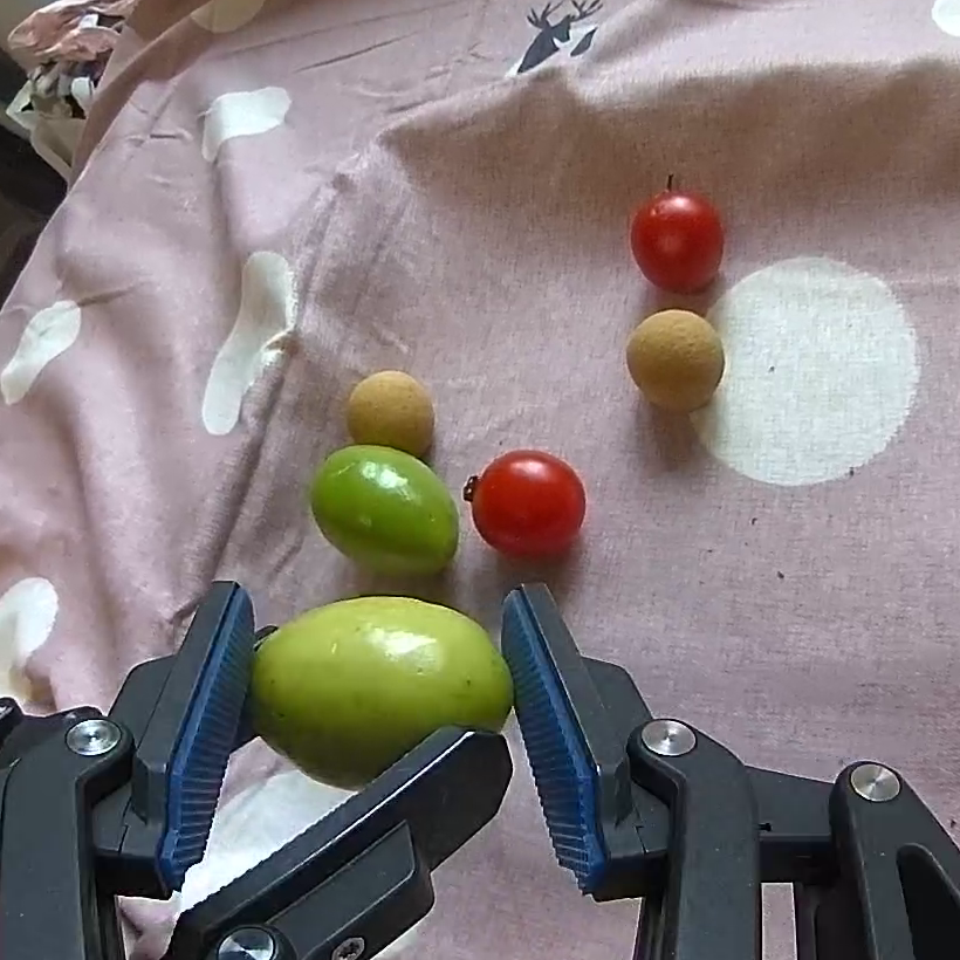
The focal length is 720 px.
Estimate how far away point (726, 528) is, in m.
0.162
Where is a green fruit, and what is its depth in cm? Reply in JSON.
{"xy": [356, 679], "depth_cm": 10.8}
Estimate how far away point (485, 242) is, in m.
0.240
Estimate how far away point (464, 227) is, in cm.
24.5
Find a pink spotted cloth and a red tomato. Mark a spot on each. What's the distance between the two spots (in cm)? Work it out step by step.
Pink spotted cloth: at (916, 479), depth ≈ 13.7 cm
Red tomato: at (526, 500), depth ≈ 17.2 cm
Gap across the image ≈ 9.3 cm
Depth gap = 17.2 − 13.7 = 3.5 cm
Total distance = √(gap across the image² + depth gap²) = √(9.3² + 3.5²) = 9.9 cm
